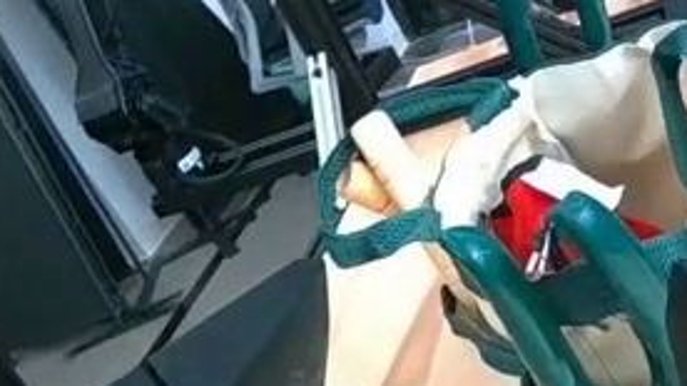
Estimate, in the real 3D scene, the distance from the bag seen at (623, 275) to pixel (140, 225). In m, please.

3.04

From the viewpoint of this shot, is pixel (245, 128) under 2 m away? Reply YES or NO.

NO.

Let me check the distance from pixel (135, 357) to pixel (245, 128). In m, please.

0.95

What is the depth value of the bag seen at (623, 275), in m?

0.20

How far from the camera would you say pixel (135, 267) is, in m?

3.09

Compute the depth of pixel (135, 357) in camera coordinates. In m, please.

2.59

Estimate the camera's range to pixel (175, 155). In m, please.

0.89

